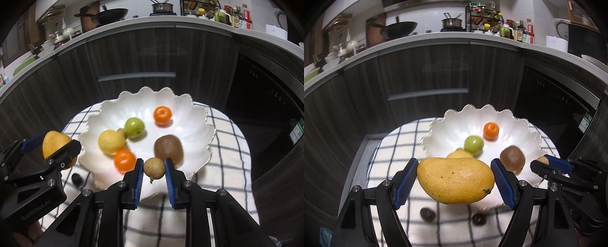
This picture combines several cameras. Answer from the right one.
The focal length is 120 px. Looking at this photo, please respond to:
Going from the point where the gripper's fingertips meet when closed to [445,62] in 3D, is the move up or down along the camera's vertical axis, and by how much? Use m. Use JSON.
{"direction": "up", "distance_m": 0.451}

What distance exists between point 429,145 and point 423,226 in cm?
17.7

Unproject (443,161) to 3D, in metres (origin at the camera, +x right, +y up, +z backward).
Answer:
(-0.011, -0.031, -0.108)

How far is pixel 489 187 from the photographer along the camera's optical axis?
0.296 feet

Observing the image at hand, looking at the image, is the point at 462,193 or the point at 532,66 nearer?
the point at 462,193

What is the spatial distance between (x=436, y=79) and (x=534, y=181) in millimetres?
741

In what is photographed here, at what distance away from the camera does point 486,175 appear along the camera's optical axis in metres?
0.096

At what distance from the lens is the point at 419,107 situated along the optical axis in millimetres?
827

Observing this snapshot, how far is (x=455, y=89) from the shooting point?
2.551 ft

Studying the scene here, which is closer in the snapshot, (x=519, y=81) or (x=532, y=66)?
(x=532, y=66)

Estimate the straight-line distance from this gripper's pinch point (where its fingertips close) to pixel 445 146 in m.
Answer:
0.168

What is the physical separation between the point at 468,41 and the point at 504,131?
23.37 inches

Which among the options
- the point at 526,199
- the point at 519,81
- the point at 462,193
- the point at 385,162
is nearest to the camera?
the point at 526,199

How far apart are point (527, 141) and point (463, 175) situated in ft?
0.844

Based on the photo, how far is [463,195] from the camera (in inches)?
3.36

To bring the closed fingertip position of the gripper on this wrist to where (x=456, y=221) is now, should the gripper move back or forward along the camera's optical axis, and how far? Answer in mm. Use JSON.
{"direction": "forward", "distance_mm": 40}

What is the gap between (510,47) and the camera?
0.584 m

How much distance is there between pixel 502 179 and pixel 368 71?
3.007 feet

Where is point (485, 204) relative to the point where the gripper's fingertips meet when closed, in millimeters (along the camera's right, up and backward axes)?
(53, -92, -32)

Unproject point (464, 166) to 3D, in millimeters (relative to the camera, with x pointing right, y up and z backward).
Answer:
(9, -34, -101)

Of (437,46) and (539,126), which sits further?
(539,126)

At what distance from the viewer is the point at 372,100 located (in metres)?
0.723

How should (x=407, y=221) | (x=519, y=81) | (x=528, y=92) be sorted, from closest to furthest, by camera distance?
(x=407, y=221) → (x=528, y=92) → (x=519, y=81)

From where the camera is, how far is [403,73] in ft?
2.125

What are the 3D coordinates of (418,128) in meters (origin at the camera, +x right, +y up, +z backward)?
(-0.122, 0.002, -0.379)

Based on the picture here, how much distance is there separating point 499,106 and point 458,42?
22.89 inches

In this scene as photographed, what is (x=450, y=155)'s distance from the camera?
0.228 m
